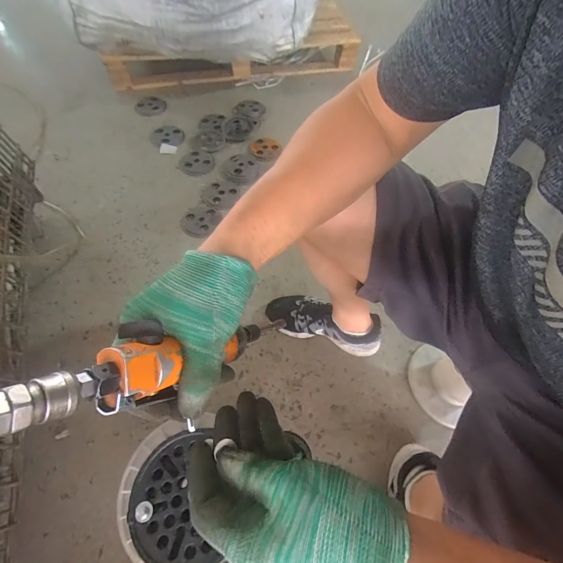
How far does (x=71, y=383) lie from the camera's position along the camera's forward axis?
15.9cm

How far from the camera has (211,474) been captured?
0.729 feet

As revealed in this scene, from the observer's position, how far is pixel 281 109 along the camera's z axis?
124.0cm

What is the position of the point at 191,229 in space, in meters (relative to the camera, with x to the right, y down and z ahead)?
(-0.274, -0.158, 0.904)

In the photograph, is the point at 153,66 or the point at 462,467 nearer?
the point at 462,467

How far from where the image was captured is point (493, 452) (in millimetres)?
355

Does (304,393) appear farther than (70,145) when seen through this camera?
No

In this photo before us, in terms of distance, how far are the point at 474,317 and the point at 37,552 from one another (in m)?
0.81

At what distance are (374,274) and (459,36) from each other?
0.27 metres

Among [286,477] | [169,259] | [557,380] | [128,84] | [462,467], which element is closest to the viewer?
[286,477]

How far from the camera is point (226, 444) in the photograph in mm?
239

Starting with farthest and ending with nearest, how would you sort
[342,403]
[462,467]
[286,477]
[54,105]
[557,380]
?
[54,105] → [342,403] → [462,467] → [557,380] → [286,477]

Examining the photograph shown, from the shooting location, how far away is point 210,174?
1024mm

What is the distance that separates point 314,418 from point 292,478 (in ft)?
1.68

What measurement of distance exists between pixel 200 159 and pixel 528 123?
40.64 inches

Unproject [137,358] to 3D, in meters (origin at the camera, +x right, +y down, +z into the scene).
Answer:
(-0.090, 0.048, 0.185)

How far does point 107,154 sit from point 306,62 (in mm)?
981

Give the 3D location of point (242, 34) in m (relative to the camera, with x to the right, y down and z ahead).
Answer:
(-0.136, -0.868, 1.040)

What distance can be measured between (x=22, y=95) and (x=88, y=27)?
370mm

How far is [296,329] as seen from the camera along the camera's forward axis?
28.65 inches

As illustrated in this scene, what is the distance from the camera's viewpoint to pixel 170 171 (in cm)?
102.8

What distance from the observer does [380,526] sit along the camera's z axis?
6.92 inches

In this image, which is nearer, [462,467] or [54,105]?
[462,467]
